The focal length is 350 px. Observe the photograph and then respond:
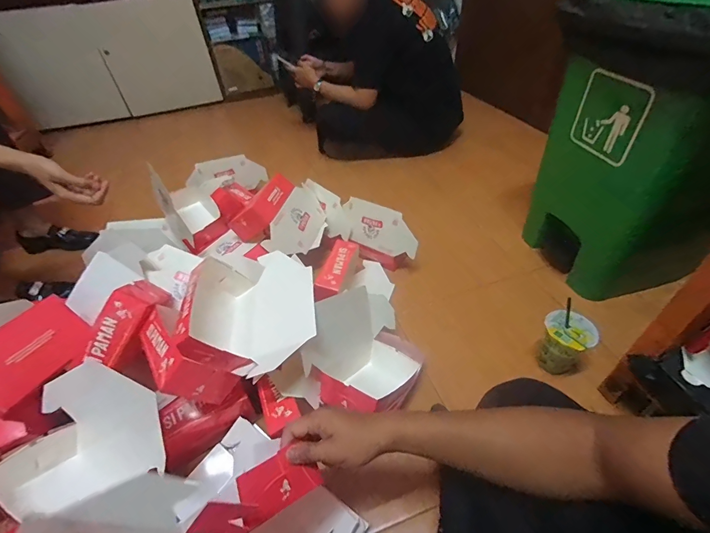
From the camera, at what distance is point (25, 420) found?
0.593 meters

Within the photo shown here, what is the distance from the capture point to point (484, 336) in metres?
0.843

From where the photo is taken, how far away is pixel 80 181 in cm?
66.5

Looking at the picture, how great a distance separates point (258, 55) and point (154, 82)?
0.617 m

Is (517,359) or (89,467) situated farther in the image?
(517,359)

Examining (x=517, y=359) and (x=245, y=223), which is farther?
(x=245, y=223)

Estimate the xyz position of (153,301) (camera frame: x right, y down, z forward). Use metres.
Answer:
(-0.376, 0.066, 0.648)

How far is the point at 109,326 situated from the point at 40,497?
0.253 meters

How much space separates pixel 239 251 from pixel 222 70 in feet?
5.745

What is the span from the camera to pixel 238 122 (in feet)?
6.317

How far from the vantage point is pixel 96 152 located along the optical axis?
1772 millimetres

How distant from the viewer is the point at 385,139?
4.966 feet

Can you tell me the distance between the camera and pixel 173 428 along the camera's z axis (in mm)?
577

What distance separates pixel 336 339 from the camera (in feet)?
2.183

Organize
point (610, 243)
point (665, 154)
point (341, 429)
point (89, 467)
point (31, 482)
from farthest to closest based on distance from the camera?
point (610, 243) → point (665, 154) → point (89, 467) → point (31, 482) → point (341, 429)

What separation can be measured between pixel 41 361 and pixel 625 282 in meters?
1.308

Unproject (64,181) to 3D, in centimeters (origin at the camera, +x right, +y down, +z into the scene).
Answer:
(-54.1, -15.9, 64.8)

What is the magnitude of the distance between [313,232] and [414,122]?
0.800 metres

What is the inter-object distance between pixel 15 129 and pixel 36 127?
99 mm

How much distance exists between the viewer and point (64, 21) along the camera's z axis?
1.646m

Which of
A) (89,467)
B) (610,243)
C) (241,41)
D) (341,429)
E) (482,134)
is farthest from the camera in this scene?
(241,41)

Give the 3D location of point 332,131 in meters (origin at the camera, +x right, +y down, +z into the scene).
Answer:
(-0.096, -0.579, 1.493)
